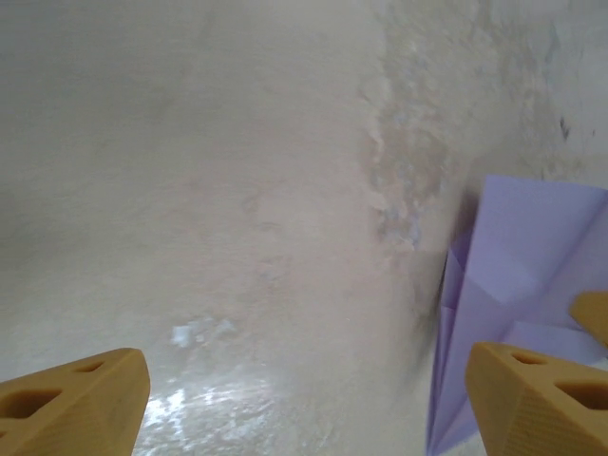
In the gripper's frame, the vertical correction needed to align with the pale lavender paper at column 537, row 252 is 2.1 inches down.
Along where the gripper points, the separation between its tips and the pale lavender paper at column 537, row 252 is 5.8 inches.
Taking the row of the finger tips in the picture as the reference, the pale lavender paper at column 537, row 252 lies above it.
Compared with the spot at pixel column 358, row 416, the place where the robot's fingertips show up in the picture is higher.
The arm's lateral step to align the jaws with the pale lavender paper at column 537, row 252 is 6.2 inches right.
